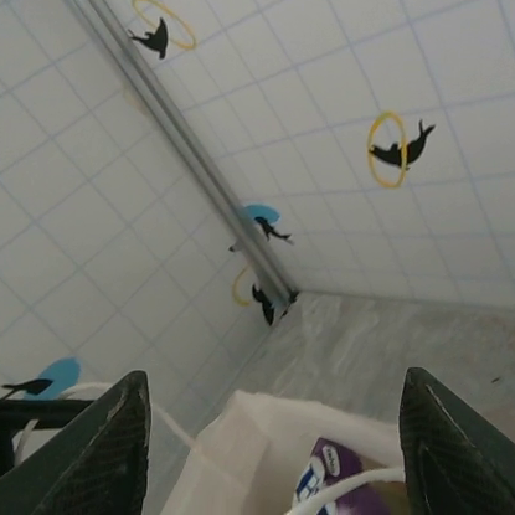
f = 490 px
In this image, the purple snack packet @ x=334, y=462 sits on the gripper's right.
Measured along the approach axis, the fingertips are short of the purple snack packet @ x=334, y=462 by 0.140 metres.
